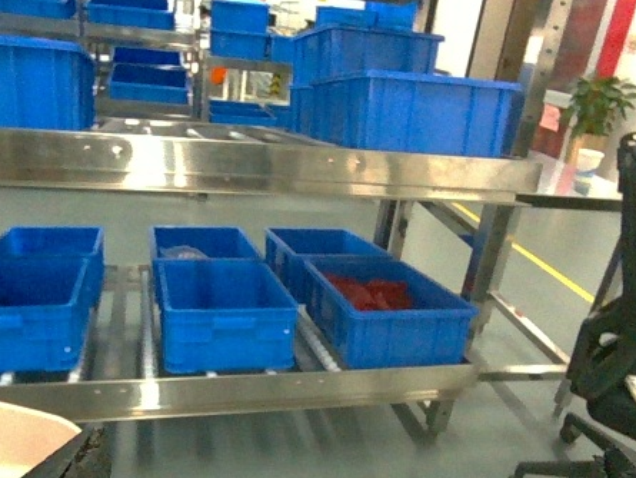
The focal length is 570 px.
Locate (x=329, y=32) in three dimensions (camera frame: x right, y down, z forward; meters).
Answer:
(0.029, -0.570, 1.641)

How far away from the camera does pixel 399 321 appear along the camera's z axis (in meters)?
1.498

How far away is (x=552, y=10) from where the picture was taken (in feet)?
4.580

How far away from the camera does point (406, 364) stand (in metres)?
1.547

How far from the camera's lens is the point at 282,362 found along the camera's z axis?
145.5 cm

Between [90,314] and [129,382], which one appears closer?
[129,382]

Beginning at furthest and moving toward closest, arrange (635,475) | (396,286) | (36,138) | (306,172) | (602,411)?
(396,286) → (602,411) → (306,172) → (36,138) → (635,475)

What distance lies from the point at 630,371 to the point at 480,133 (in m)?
0.770

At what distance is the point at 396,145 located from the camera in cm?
127.4

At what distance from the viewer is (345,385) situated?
147.7 centimetres

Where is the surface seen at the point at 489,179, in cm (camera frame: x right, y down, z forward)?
(39.5, -13.5, 136.5)

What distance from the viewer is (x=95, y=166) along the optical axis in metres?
1.065

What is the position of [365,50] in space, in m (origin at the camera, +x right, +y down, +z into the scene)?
(0.134, -0.542, 1.718)

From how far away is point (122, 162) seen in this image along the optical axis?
3.540 ft

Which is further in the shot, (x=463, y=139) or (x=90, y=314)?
(x=90, y=314)

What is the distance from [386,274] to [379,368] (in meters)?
0.514

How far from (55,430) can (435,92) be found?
1.127 meters

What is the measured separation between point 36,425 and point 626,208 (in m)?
1.416

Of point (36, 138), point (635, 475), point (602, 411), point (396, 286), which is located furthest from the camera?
point (396, 286)

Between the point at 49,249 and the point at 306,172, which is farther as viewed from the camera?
the point at 49,249

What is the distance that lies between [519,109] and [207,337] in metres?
0.941

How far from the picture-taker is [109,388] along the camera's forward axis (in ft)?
4.197

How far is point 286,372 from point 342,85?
720 mm
